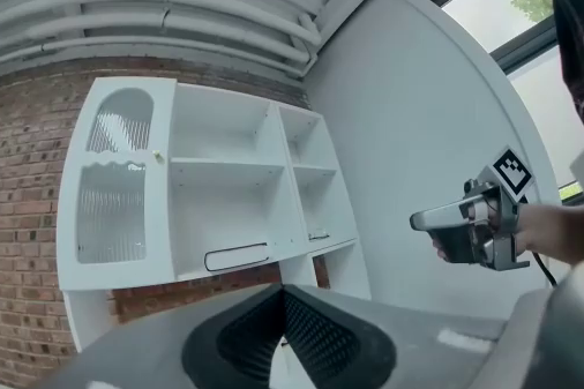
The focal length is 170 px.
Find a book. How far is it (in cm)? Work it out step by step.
Position in the image: (236, 256)
Edge pixels: (204, 263), (268, 252)
Apparent size = sqrt((268 - 204)^2 + (263 - 252)^2) = 65 px
True size: about 16.0 cm
Distance from the camera = focal length * true size / apparent size = 170 * 16.0 / 65 = 41.8 cm
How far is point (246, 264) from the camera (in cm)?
41.5
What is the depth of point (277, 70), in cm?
127.1
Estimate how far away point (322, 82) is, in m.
1.212
